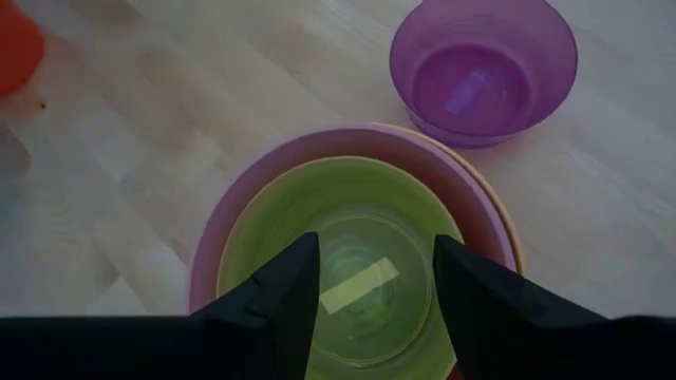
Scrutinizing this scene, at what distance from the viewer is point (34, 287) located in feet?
0.94

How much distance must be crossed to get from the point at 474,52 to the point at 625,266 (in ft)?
0.61

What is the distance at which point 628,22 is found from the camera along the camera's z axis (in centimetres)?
26.6

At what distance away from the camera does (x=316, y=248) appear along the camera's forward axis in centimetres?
9.6

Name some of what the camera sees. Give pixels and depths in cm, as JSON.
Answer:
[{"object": "yellow-green bowl", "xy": [338, 259], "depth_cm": 18.8}]

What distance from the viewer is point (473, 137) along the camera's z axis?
0.751 ft

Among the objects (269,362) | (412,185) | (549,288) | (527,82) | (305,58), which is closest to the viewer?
(269,362)

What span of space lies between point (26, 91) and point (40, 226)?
0.507 feet

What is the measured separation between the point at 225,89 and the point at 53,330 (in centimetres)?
30.4

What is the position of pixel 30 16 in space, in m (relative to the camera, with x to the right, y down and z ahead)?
(-0.348, -0.198, 0.385)

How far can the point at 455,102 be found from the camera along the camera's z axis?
270mm

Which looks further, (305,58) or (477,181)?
(305,58)

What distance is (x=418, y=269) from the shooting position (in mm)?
176

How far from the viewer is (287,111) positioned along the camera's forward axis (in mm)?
294

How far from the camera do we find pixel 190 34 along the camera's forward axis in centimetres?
33.7

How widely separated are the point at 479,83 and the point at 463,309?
0.773 feet

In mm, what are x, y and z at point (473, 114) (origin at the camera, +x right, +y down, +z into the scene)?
(104, -60, 265)

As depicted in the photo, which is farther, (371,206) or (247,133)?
(247,133)
